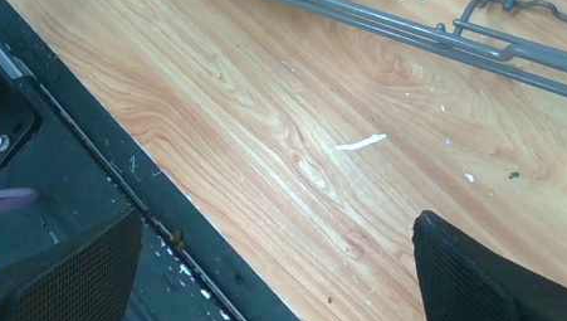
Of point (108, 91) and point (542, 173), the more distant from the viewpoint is point (108, 91).
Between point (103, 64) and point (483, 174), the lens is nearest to point (483, 174).
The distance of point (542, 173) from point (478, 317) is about 0.24 m.
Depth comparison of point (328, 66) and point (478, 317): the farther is point (328, 66).
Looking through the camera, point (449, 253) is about 0.12 m away.
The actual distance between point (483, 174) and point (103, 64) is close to 0.30 m.
